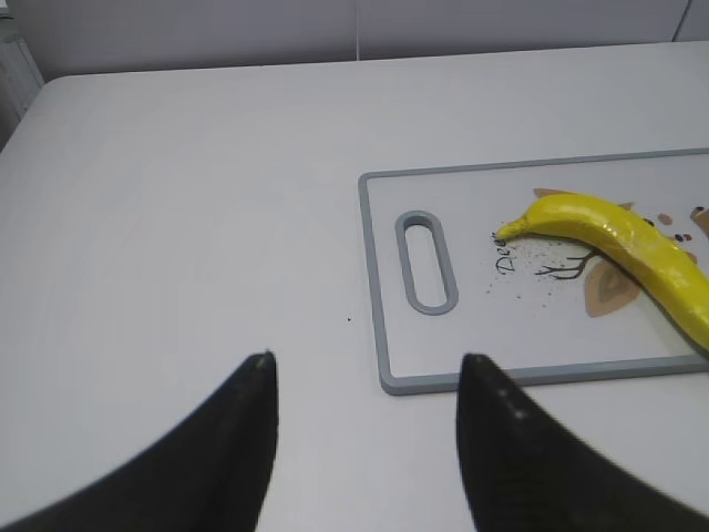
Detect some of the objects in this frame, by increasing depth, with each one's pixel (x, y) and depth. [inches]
1. yellow banana: [657, 263], 15.9 in
2. white cutting board: [519, 317], 16.1 in

